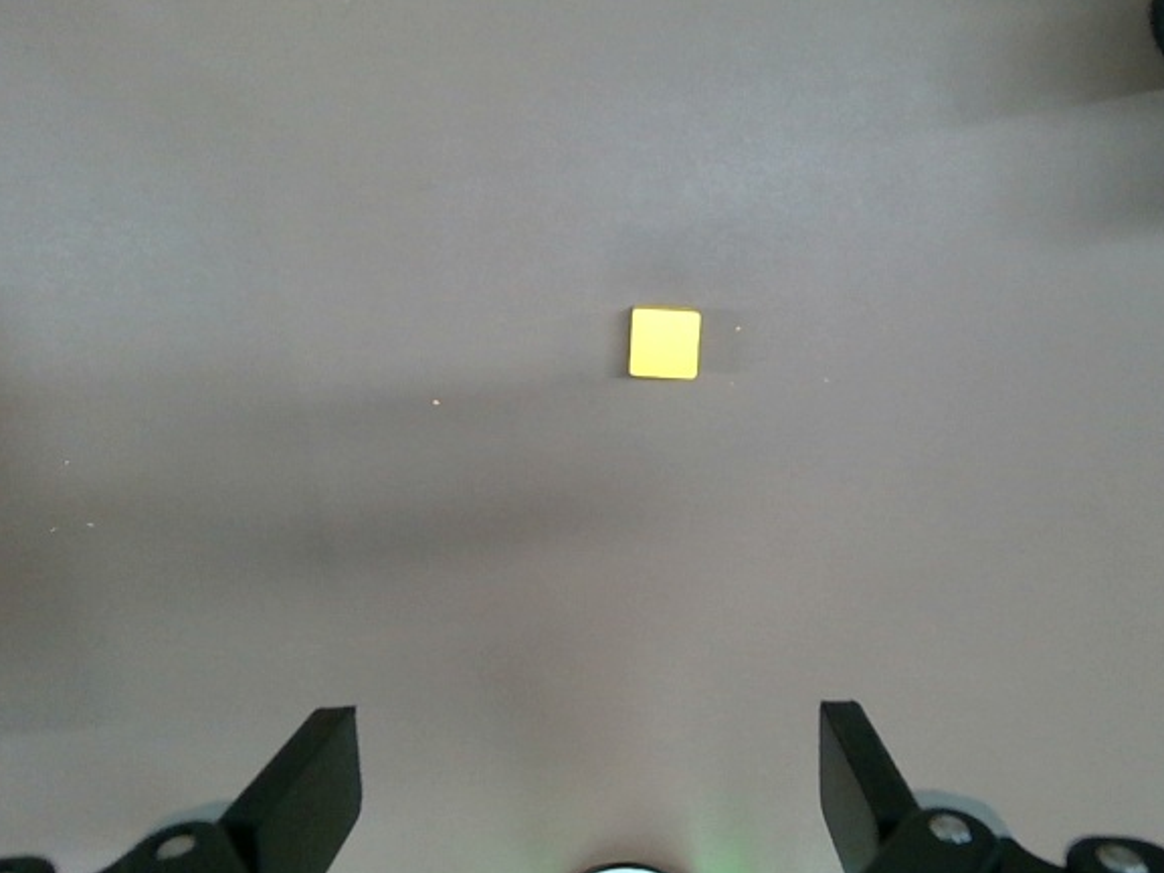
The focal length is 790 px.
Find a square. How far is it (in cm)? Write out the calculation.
Position in the image: (665, 344)
Endpoints: (628, 341), (703, 344)
Size in the image = √((703 - 628)² + (344 - 341)²) = 75 px
Real size ≈ 5.4 cm
Distance from the camera = focal length × real size / size in the image = 790 × 5.4 / 75 = 56.9 cm
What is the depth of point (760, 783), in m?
0.705
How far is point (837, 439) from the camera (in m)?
0.634
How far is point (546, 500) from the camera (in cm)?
64.7
